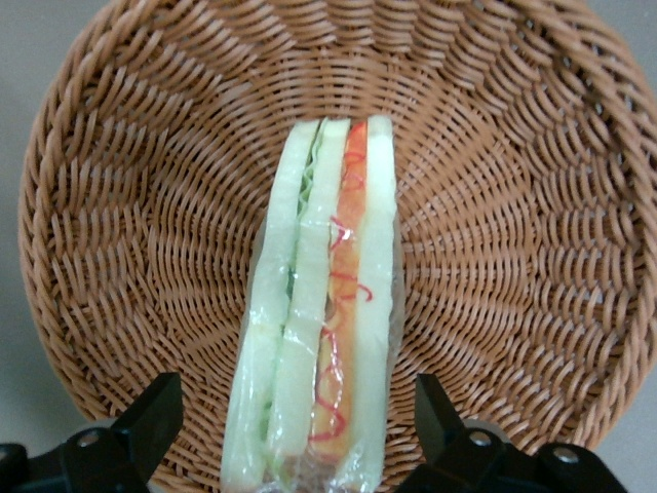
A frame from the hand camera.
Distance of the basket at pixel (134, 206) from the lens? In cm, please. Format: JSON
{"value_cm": 21.8}

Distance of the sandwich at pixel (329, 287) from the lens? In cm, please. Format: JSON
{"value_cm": 13.8}

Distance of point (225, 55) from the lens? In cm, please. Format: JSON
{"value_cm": 18.8}

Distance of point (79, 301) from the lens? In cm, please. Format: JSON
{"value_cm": 20.3}

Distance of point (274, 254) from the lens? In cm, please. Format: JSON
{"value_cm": 14.6}

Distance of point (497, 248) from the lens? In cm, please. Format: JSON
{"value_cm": 20.6}

